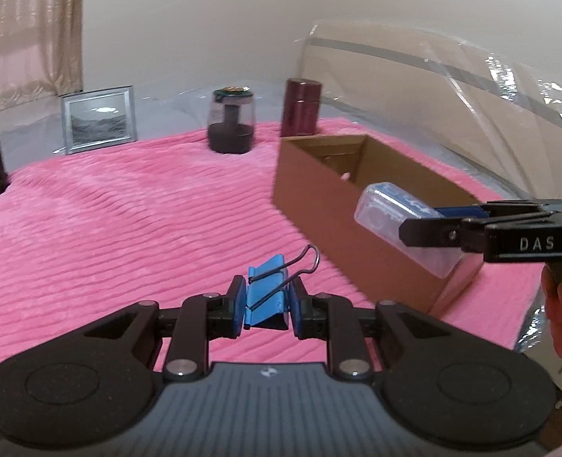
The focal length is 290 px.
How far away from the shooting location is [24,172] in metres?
0.512

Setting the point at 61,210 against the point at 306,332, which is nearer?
the point at 306,332

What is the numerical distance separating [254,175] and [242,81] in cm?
108.6

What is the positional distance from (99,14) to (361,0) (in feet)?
4.288

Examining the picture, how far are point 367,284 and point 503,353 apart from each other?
1.055 ft

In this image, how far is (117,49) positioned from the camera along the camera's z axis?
0.979 m

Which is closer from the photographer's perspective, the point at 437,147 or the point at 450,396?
the point at 450,396

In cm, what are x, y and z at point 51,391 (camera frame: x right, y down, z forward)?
(-4.8, 3.6, 4.1)

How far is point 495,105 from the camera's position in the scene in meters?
0.834

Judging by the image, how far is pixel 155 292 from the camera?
344 millimetres

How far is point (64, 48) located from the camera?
121.0 cm

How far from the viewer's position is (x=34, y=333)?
24.8cm

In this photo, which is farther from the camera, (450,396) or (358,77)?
(358,77)

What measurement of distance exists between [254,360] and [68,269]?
0.292 metres

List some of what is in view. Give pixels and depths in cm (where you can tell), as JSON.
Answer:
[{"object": "open cardboard box", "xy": [339, 198], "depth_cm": 37.8}, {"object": "dark glass jar", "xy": [232, 125]}, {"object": "pink blanket", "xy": [118, 217], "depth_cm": 44.6}, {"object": "maroon canister", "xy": [302, 108], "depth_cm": 80.4}, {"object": "blue binder clip", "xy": [267, 297], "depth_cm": 13.6}]

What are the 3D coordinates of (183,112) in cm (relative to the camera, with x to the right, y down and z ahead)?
(-36.8, -43.7, 101.4)

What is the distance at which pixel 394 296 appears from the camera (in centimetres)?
33.3

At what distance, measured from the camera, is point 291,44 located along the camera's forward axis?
58.05 inches
